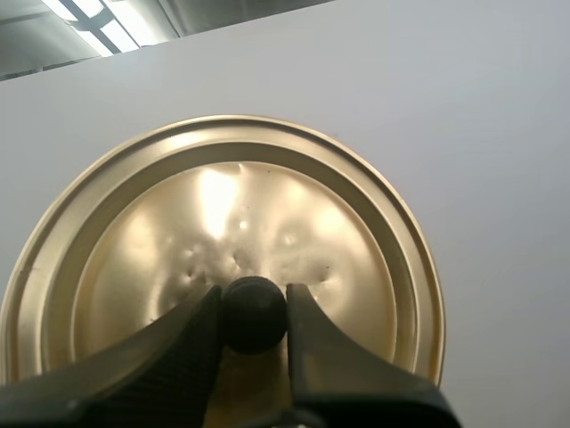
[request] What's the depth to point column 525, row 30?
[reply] ~34.5 cm.
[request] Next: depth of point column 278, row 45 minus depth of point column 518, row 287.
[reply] ~6.6 cm.
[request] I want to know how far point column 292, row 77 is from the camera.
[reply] ~34.0 cm.
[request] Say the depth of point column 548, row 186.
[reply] ~30.3 cm.
